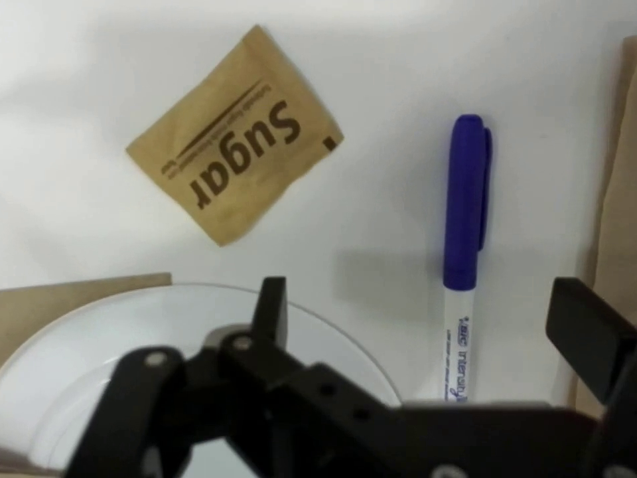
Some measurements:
gripper aperture needed for the brown paper seen at column 249, row 131? 63 mm
What's the depth to the brown paper seen at column 249, row 131? 171 mm
Of the white plate and the marker, which one is farther from the camera? the white plate
